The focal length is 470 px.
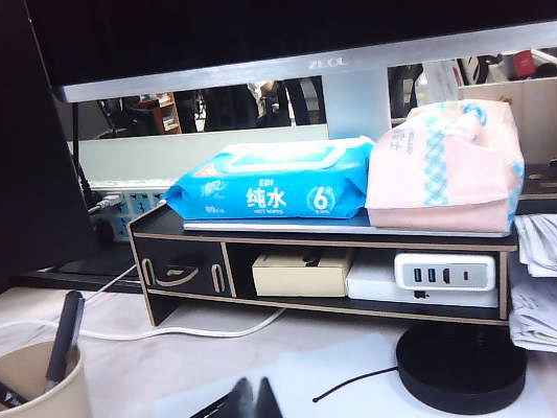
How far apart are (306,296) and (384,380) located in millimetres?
102

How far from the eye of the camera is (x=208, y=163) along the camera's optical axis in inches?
19.47

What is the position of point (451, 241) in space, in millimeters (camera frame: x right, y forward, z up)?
(136, 367, -26)

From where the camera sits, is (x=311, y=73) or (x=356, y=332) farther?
(x=356, y=332)

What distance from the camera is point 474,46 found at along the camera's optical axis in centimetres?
36.5

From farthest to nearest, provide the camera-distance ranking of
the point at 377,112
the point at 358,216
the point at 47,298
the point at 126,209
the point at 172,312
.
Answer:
the point at 126,209 → the point at 47,298 → the point at 172,312 → the point at 377,112 → the point at 358,216

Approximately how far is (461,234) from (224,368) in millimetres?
241

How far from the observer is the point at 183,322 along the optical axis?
527mm

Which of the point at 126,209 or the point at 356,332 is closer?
the point at 356,332

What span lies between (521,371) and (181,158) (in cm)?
52.9

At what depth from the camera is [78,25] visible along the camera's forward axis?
502 millimetres

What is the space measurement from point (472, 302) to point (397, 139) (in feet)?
0.492

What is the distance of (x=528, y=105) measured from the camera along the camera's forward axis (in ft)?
1.659

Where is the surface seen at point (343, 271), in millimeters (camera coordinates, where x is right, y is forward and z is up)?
(59, 432, -57)

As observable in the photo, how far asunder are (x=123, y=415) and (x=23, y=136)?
327 millimetres

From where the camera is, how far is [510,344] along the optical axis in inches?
15.03

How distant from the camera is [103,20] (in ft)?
1.604

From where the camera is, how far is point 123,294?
612mm

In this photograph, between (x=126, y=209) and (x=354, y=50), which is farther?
(x=126, y=209)

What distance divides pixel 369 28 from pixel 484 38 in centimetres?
9.1

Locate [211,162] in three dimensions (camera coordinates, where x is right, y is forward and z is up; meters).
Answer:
(-0.069, 0.496, 0.048)

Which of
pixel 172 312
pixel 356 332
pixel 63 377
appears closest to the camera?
pixel 63 377

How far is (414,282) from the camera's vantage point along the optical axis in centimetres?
39.4
